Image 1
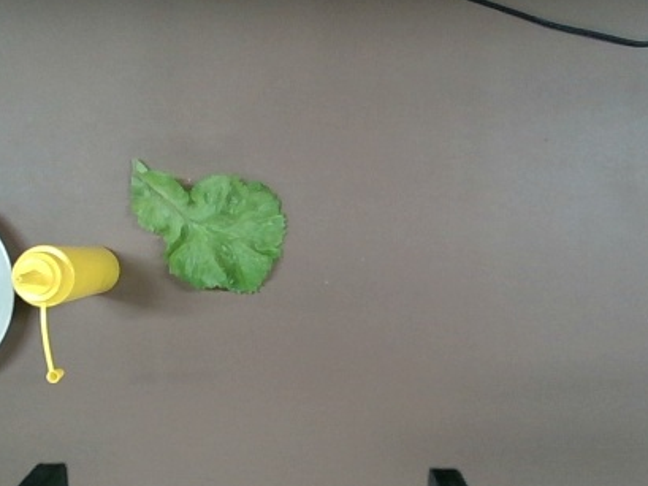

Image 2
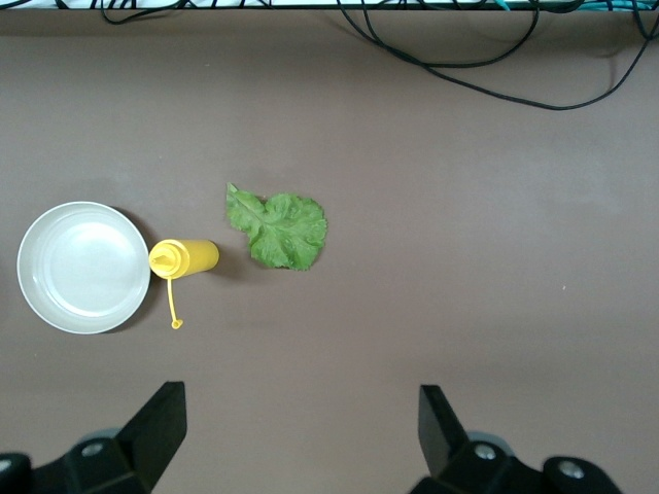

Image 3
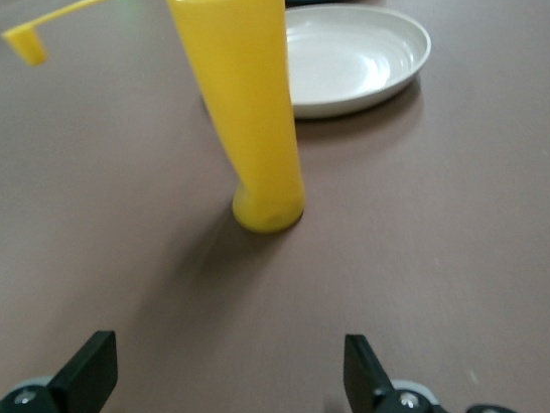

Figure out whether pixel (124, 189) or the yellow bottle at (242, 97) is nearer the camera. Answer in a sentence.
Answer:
Of the yellow bottle at (242, 97) and pixel (124, 189), nearest the camera position is the yellow bottle at (242, 97).
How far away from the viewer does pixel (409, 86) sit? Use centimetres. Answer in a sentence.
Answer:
From the viewpoint of this photo, pixel (409, 86) is 33.2cm away.
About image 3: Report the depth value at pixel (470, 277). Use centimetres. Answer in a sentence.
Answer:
Pixel (470, 277) has a depth from the camera of 19.8cm.
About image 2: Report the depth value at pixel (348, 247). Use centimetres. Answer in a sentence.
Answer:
From where the picture was taken, pixel (348, 247) is about 61.0cm away.
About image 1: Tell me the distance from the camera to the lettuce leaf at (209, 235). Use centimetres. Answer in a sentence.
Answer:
From the lens, the lettuce leaf at (209, 235) is about 59.3cm away.
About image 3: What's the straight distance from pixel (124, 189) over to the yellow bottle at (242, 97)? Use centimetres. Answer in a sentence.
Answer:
distance from pixel (124, 189) to the yellow bottle at (242, 97) is roughly 14.3cm
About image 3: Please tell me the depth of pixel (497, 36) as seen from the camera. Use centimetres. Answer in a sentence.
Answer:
Pixel (497, 36) has a depth from the camera of 38.3cm.
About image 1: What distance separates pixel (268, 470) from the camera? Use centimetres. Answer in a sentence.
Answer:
The range from the camera to pixel (268, 470) is 60.7cm.
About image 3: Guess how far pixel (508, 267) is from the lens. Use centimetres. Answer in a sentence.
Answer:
The distance between the lens and pixel (508, 267) is 20.0cm.
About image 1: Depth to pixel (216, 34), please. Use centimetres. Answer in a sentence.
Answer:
From where the picture was taken, pixel (216, 34) is about 60.5cm away.
